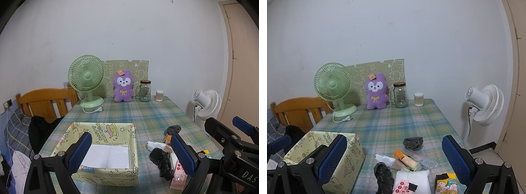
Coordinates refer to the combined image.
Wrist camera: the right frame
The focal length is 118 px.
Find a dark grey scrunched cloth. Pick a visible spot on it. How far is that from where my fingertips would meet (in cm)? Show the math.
Where the fingertips would meet: pixel (395, 135), depth: about 12.9 cm
Dark grey scrunched cloth: pixel (413, 143), depth: about 32.7 cm
Forward = object depth - fingertip depth = 32.7 - 12.9 = 19.8 cm
Right of the fingertips: about 5.4 cm
Down from the fingertips: about 8.1 cm
Straight-line distance = sqrt(forward^2 + right^2 + down^2) = sqrt(19.8^2 + 5.4^2 + 8.1^2) = 22.1 cm
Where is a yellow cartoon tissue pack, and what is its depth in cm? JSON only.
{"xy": [445, 186], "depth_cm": 19.3}
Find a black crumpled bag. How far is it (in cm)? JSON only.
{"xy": [383, 178], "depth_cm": 22.3}
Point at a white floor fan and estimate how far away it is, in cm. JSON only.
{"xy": [485, 102], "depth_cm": 57.6}
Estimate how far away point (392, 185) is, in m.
0.225
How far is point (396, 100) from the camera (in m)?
0.684
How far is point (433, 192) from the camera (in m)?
0.203
